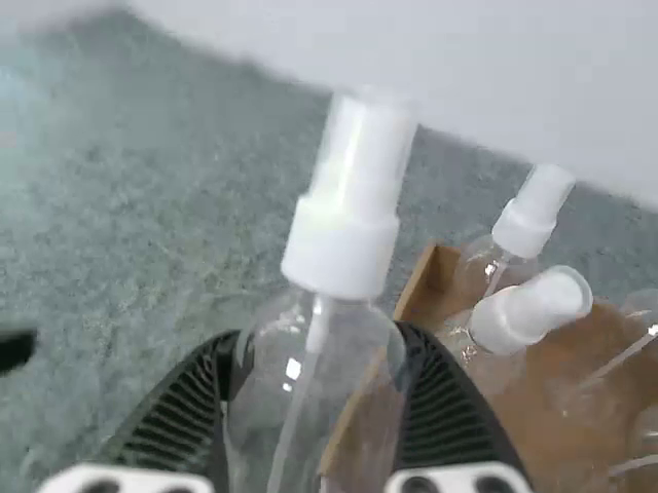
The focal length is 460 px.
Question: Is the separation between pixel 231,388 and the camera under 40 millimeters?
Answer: No

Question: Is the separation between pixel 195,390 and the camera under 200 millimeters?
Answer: Yes

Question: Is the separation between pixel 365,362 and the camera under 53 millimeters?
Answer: No

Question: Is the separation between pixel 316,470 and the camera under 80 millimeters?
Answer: No

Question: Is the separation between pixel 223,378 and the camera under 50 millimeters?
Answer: No

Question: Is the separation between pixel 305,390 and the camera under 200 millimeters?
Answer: Yes

